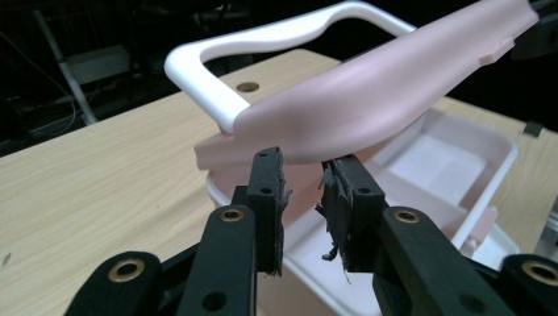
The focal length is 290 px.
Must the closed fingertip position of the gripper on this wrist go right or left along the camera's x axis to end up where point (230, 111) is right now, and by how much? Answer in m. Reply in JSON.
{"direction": "left", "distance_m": 0.034}

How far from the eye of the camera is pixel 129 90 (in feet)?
6.23

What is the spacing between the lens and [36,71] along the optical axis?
159.3 centimetres

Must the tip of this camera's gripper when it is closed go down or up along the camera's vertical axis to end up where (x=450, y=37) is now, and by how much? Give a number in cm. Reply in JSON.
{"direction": "up", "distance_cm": 6.4}

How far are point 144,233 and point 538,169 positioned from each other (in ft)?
1.75

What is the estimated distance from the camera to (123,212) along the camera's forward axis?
1.148 feet

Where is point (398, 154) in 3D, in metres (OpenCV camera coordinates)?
(0.112, -0.003, 0.268)

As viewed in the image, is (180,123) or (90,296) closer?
(90,296)

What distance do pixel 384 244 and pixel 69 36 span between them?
1.89 meters

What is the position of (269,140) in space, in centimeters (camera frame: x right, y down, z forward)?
(-0.4, -0.8, 12.7)

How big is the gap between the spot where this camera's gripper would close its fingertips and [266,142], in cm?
2.7

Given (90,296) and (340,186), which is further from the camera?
(340,186)

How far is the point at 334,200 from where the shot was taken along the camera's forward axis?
0.09m

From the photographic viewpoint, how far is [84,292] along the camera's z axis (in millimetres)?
51

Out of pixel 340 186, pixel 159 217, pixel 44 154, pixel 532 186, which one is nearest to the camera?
pixel 340 186

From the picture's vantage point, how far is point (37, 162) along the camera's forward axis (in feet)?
1.40

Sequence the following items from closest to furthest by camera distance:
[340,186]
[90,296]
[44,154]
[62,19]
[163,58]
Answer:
[90,296]
[340,186]
[44,154]
[163,58]
[62,19]

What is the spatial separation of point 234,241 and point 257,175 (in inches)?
1.09

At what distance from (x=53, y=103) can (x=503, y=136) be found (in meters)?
2.22

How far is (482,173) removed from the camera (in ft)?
0.80

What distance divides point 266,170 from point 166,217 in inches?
11.59

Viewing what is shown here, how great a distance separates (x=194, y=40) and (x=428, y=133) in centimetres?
143.6

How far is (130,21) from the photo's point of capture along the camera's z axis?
1.08m

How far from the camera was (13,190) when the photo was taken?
1.252 ft

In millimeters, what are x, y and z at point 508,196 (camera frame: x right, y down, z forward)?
(295, 50, 364)

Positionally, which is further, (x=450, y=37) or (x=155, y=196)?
(x=155, y=196)

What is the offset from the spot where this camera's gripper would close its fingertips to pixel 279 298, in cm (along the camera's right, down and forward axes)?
(-0.9, 9.5, 9.4)
